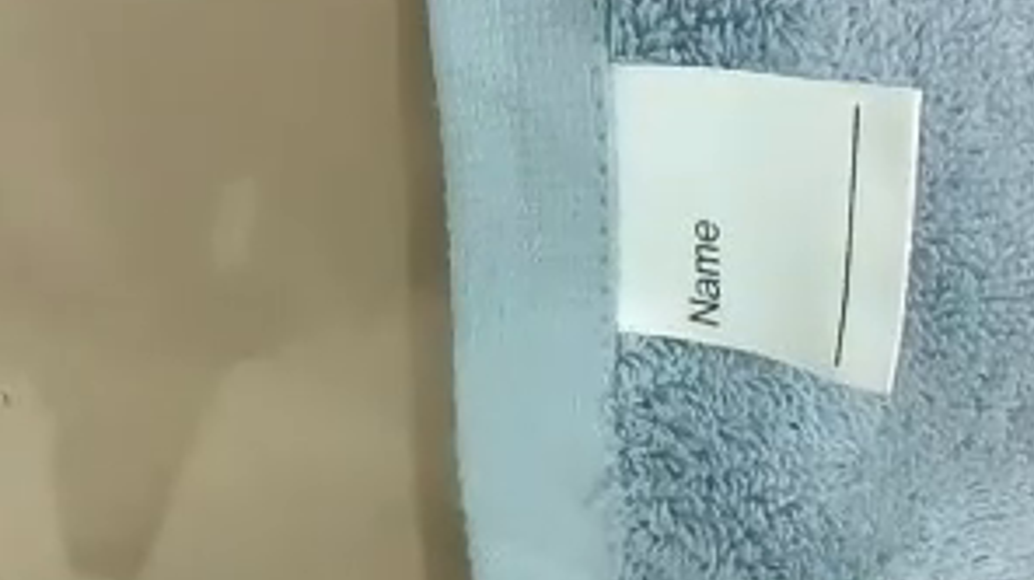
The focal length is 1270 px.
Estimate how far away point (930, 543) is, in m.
0.153
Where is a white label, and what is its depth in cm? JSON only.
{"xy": [766, 193], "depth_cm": 13.0}
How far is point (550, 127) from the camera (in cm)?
13.0
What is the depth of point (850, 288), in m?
0.132
